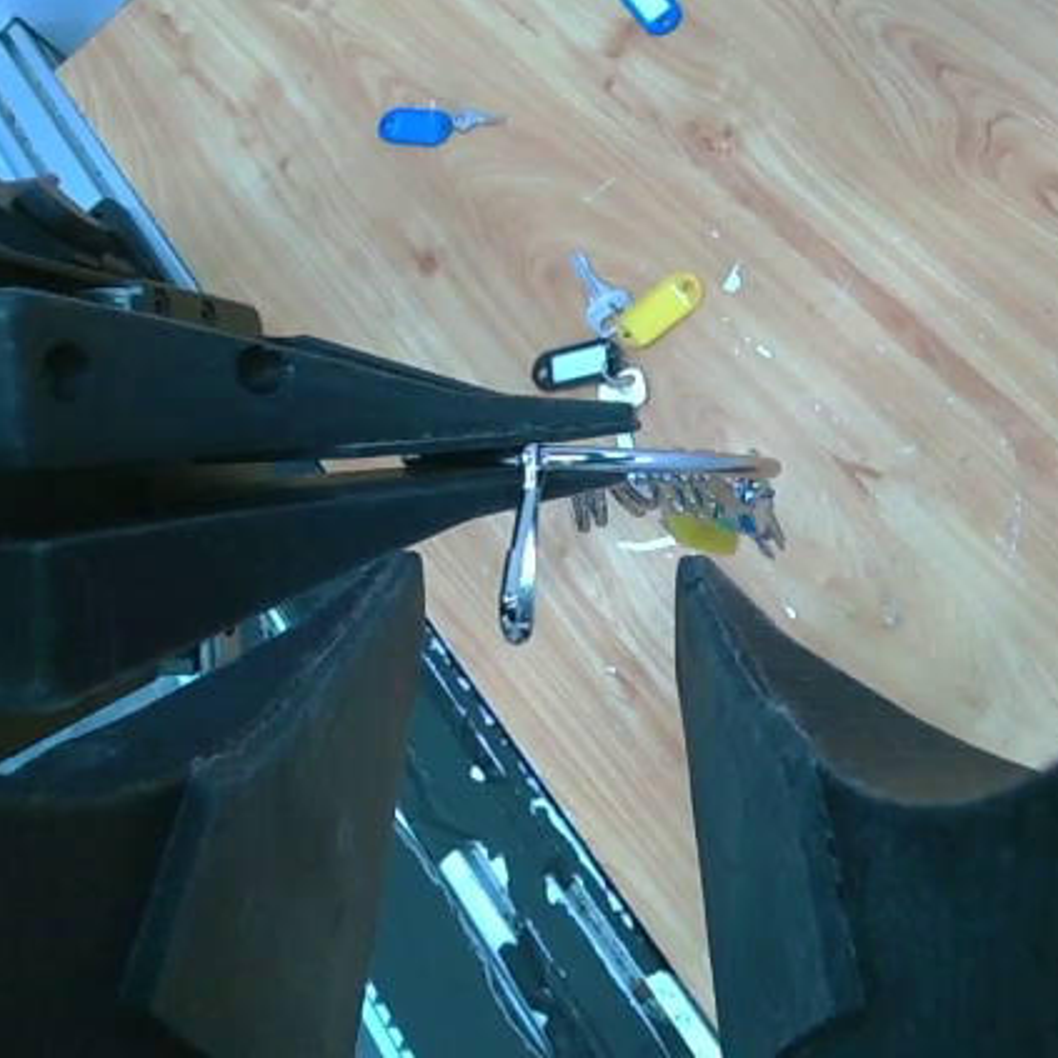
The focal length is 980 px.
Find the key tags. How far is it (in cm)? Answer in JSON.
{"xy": [659, 308], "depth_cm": 49.2}
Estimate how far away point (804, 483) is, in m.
0.450
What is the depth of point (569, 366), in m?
0.498
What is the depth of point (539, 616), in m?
0.472
